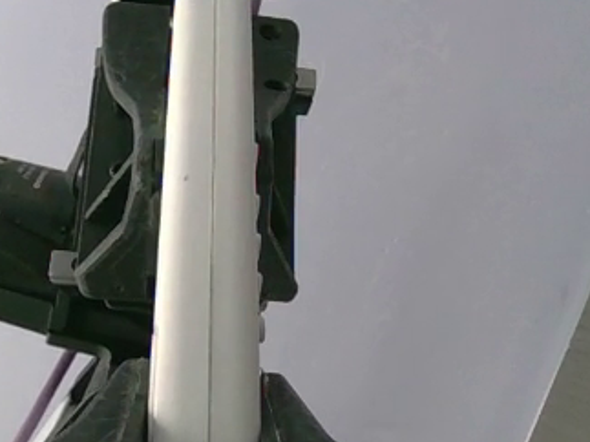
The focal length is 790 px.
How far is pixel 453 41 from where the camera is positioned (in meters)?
0.819

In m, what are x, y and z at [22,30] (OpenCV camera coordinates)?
(-0.260, -0.181, 0.750)

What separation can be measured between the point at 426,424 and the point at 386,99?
0.329 m

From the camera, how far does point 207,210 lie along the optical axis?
0.131 meters

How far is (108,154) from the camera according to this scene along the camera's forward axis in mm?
253

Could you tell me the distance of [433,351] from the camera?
0.808 m

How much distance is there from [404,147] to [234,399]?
0.714 m

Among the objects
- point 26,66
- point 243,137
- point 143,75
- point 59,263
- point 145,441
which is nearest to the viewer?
point 145,441

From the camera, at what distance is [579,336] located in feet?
2.391

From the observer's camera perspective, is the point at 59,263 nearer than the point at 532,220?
Yes

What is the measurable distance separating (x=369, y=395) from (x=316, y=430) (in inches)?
27.83

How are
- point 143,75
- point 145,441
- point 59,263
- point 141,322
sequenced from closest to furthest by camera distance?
point 145,441
point 143,75
point 59,263
point 141,322

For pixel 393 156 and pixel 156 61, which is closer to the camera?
pixel 156 61

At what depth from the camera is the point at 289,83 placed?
26.2cm

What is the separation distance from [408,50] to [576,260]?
0.272 metres

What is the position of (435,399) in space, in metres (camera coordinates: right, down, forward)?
(0.142, 0.182, 0.807)

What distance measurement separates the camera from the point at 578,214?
0.833m

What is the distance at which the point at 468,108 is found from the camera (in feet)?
2.690

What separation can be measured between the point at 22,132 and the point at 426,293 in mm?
427

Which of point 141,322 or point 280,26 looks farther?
point 141,322

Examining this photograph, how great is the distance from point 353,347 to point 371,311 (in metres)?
0.041

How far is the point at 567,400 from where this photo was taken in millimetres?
705

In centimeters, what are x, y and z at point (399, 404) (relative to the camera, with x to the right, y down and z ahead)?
(10.4, 18.7, 80.1)
